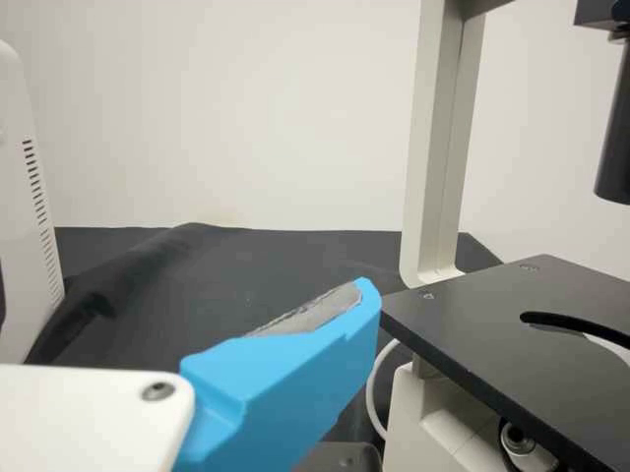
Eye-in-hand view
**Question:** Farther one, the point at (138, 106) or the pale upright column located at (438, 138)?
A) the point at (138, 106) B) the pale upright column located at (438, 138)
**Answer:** A

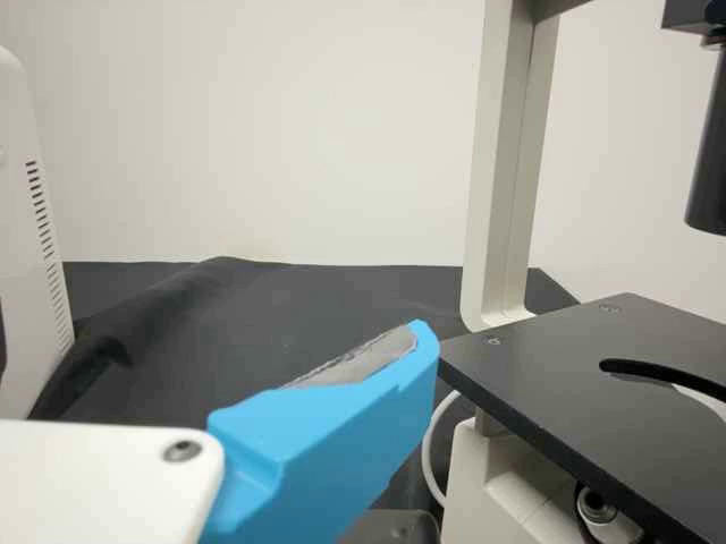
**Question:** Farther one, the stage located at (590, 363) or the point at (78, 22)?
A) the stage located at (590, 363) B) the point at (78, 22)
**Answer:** B

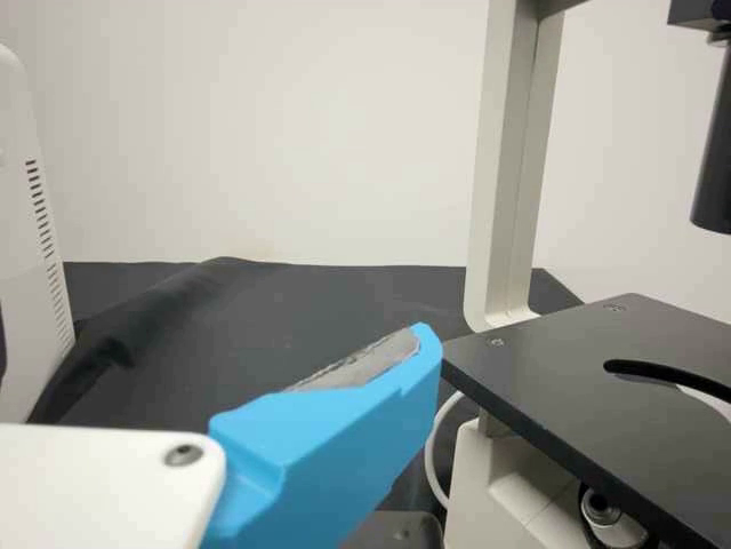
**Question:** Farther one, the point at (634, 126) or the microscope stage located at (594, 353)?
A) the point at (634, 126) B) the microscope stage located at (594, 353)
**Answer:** A

